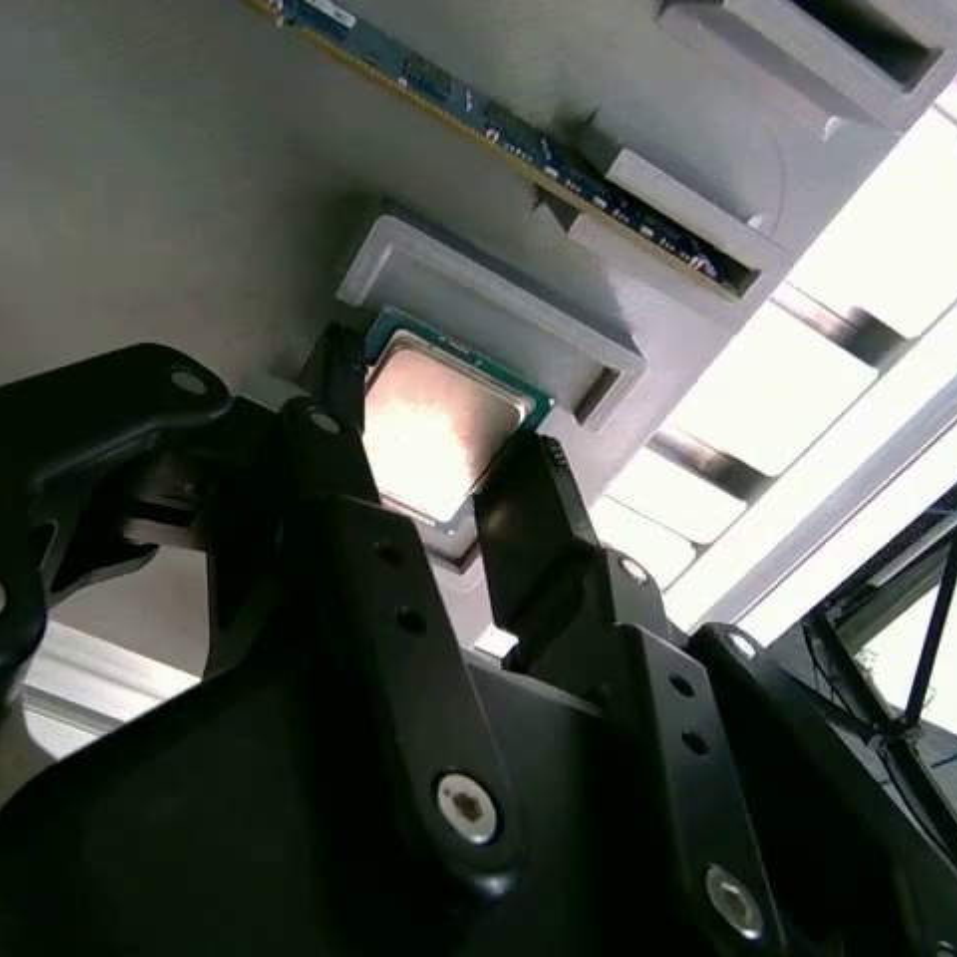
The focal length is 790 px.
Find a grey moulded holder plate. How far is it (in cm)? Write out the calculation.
Location: (415, 268)
Edges: (358, 247), (630, 388)
Size in the image = √((630 − 358)² + (388 − 247)²) = 306 px
Actual size ≈ 5.8 cm
Distance from the camera = focal length × actual size / size in the image = 790 × 5.8 / 306 = 15.0 cm
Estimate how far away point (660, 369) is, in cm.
16.0
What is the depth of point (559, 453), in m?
0.149
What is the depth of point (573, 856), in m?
0.071
